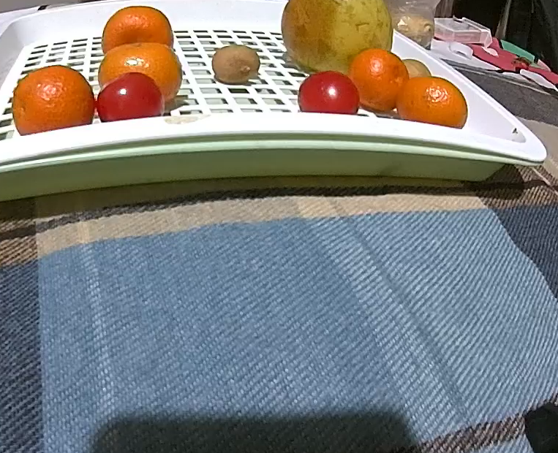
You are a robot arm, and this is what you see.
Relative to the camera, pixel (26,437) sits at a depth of 94 millimetres.
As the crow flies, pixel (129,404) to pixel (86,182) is 95 millimetres.
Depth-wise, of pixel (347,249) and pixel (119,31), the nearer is pixel (347,249).
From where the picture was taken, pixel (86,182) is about 166 millimetres away.
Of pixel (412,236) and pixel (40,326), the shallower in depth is pixel (40,326).
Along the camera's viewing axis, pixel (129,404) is 108 millimetres out.
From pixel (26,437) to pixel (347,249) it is 129 millimetres.
